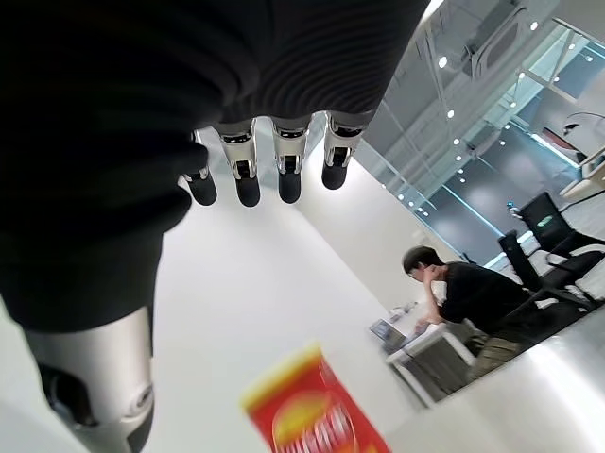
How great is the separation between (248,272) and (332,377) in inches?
42.63

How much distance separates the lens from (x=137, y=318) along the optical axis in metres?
0.061

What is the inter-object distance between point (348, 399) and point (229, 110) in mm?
181

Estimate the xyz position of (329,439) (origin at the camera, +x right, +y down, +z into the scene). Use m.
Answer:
(0.025, 0.117, 0.178)

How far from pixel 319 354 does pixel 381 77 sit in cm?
16.8

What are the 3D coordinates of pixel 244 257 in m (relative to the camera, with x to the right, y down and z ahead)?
(-0.190, 0.067, 1.298)

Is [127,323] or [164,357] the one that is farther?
[164,357]

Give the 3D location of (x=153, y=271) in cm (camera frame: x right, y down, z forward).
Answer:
(-2.8, 0.6, 6.3)

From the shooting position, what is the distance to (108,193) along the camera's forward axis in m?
0.049

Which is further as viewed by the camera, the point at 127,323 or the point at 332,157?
the point at 332,157

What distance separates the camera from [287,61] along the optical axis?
0.060 metres

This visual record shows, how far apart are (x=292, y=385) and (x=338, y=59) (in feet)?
0.590

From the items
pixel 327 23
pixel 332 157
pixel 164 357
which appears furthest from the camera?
pixel 164 357

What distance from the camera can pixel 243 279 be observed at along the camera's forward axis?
120.4 cm

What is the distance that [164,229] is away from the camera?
2.40 inches

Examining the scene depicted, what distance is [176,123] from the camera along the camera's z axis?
5.4cm

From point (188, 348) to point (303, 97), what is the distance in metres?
0.939

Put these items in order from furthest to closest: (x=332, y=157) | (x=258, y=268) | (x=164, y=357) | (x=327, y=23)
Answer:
(x=258, y=268) → (x=164, y=357) → (x=332, y=157) → (x=327, y=23)

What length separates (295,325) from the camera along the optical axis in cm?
123.2

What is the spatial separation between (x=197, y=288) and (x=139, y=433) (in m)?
1.022

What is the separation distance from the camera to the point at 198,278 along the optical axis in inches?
42.28

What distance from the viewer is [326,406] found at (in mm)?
183

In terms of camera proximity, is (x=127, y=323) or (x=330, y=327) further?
(x=330, y=327)
